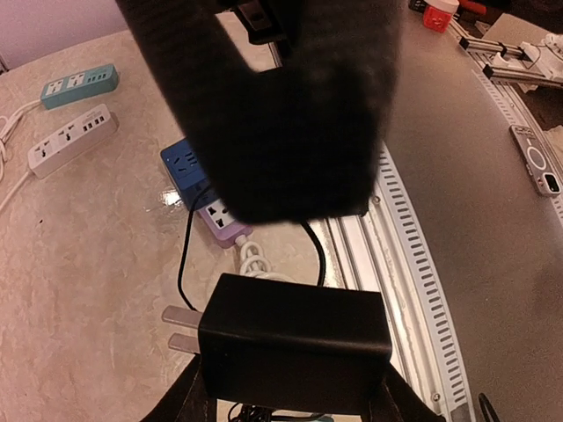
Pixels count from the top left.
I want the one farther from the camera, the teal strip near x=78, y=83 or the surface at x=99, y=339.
Of the teal strip near x=78, y=83 and the surface at x=99, y=339, the more distant from the viewpoint is the teal strip near x=78, y=83.

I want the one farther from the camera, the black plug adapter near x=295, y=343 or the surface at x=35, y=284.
Of the black plug adapter near x=295, y=343 and the surface at x=35, y=284, the more distant from the viewpoint is the surface at x=35, y=284.

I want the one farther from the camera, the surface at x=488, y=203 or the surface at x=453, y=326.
Of the surface at x=488, y=203 and the surface at x=453, y=326, the more distant from the viewpoint is the surface at x=488, y=203.

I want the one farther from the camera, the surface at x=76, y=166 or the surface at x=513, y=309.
Of the surface at x=76, y=166 and the surface at x=513, y=309, the more distant from the viewpoint is the surface at x=76, y=166.

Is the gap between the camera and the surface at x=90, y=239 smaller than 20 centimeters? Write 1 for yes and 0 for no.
0

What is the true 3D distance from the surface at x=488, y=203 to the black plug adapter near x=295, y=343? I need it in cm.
Taking depth into account, the surface at x=488, y=203 and the black plug adapter near x=295, y=343 are 49.3 centimeters apart.

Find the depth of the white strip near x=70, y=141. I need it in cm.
The distance between the lens and the white strip near x=70, y=141 is 39.6 centimeters.

